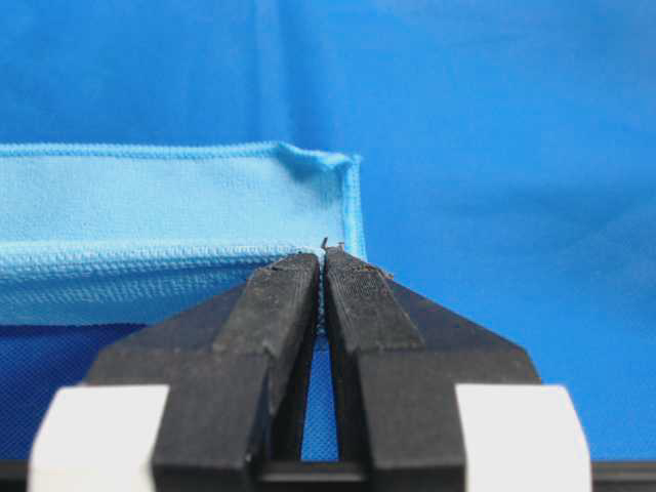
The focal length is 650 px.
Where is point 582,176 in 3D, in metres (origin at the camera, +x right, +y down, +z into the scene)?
(0.111, -0.027, 0.271)

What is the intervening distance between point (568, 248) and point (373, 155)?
85mm

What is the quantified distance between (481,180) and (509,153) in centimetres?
2.0

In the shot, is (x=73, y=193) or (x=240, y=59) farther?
(x=240, y=59)

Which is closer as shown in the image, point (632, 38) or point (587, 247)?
point (587, 247)

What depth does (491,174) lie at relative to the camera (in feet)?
0.880

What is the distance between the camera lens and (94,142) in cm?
25.7

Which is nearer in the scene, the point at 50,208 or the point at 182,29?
the point at 50,208

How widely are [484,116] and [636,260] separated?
86mm

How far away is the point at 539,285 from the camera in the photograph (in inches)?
9.70

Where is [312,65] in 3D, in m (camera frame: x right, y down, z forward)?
(-0.002, -0.078, 0.288)

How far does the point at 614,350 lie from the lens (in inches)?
9.31

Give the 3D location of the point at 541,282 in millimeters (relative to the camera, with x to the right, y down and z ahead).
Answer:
(85, 15, 247)

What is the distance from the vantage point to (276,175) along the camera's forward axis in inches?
9.44

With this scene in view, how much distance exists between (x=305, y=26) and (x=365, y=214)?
4.02 inches

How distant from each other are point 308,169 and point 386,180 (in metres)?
0.038

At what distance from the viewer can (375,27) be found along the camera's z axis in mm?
303

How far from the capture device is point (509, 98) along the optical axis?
288mm

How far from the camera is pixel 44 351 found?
21.0cm

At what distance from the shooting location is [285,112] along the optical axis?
0.274 metres

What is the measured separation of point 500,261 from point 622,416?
6.8cm
